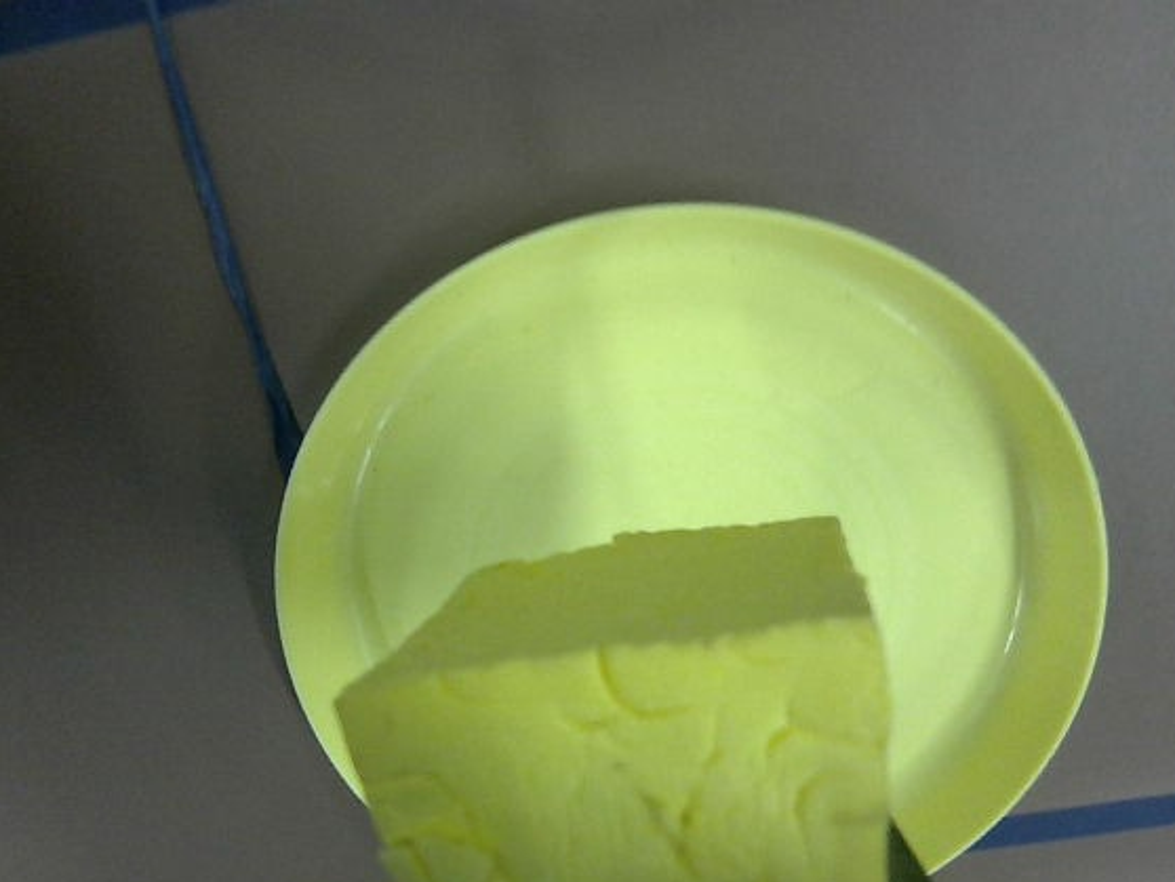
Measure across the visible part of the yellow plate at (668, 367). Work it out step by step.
Actual span ≈ 20.0 cm
Edge pixels: (297, 462), (1104, 574)
Span in pixels = √((1104 - 297)² + (574 - 462)²) = 815 px
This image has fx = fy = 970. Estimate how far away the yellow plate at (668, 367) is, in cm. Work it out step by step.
Depth = focal length · actual span / span in pixels = 970 · 20.0 / 815 = 23.8 cm
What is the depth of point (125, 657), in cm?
26.4
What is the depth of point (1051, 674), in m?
0.252
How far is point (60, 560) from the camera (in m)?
0.254
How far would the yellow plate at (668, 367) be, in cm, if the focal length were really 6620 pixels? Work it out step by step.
Depth = focal length · actual span / span in pixels = 6620 · 20.0 / 815 = 162.5 cm
